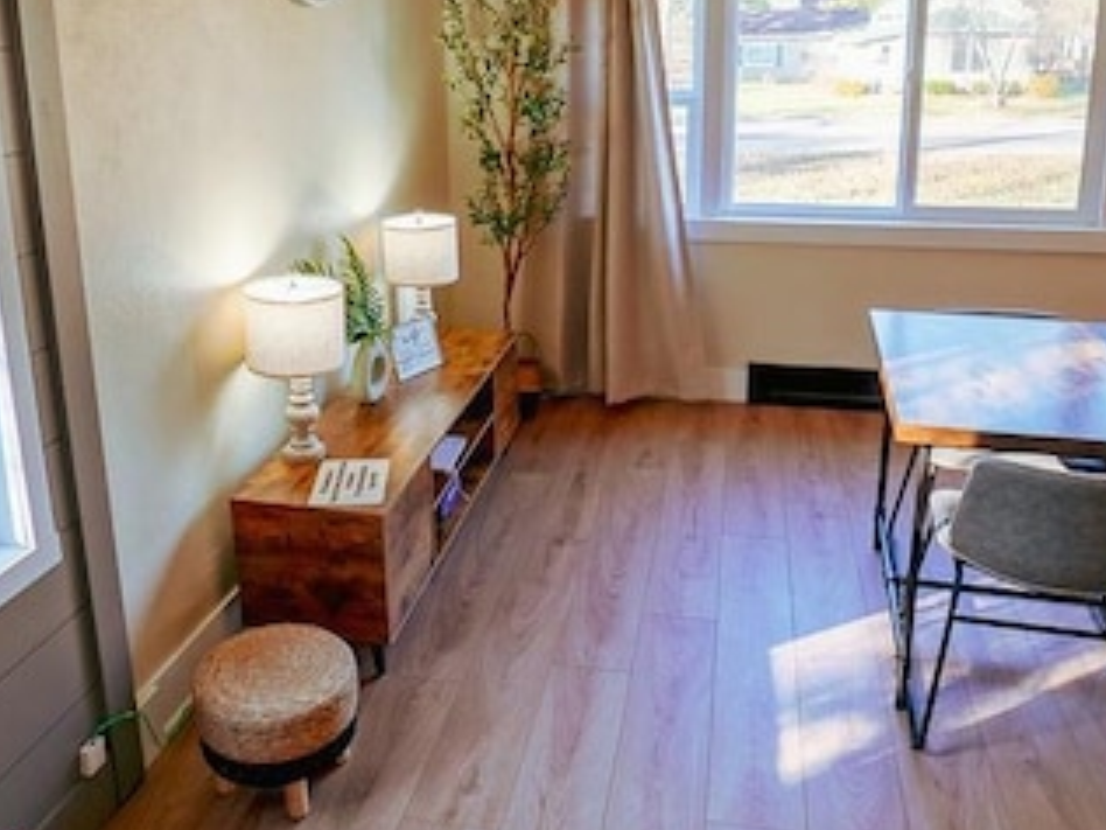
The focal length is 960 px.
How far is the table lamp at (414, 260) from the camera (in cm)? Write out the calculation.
Edge pixels: (419, 210), (419, 316)
Actual size ≈ 34.6 cm
Apparent size = 316 - 210 = 106 px
Depth = focal length * actual size / apparent size = 960 * 34.6 / 106 = 313.4 cm
